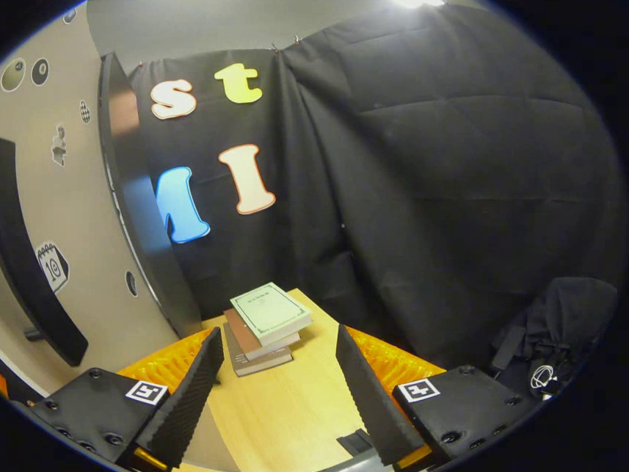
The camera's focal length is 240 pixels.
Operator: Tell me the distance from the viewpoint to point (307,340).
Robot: Around 59.9 cm.
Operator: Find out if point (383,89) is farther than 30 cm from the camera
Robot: Yes.
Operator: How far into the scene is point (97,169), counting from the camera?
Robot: Around 21.1 cm.
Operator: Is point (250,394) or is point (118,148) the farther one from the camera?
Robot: Point (250,394).
